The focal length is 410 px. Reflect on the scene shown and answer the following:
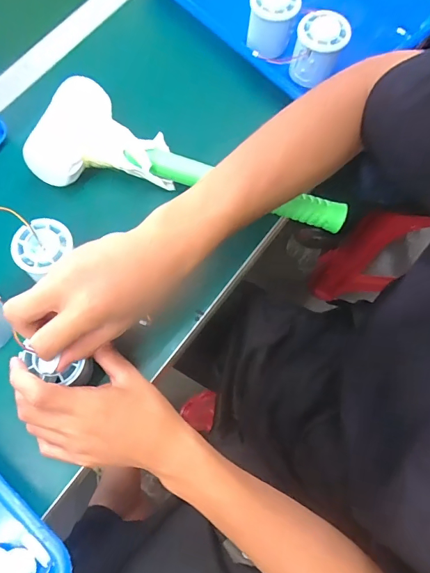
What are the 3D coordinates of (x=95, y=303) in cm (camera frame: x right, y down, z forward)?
(-8.5, 1.3, 27.3)

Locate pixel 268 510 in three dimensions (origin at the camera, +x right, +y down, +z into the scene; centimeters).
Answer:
(4.3, 19.1, 34.0)

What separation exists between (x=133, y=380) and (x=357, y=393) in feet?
0.688

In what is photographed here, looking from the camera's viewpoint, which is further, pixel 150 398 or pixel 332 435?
pixel 332 435

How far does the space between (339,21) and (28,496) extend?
1.888 ft

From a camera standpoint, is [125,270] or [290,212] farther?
[290,212]

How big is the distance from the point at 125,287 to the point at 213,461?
0.552 ft

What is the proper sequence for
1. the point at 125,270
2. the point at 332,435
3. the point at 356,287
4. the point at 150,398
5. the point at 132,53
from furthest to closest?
the point at 356,287
the point at 132,53
the point at 332,435
the point at 150,398
the point at 125,270

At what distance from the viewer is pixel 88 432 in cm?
31.5

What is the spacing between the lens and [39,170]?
0.425m

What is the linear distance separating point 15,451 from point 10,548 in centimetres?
8.0

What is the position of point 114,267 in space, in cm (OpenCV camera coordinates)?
(-7.4, -1.3, 28.6)

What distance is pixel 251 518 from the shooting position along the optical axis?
1.088ft

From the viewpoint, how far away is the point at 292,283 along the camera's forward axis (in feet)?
3.806

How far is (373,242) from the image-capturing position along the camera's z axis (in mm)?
1030

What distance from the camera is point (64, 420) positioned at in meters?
0.310

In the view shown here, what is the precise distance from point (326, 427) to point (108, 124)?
39.9 cm

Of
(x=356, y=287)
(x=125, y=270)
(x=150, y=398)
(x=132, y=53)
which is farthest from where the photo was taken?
(x=356, y=287)

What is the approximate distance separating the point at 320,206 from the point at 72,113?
272 mm

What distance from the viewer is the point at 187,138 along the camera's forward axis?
0.529m

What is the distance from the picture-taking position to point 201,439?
34.5 cm

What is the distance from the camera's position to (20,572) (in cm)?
29.6
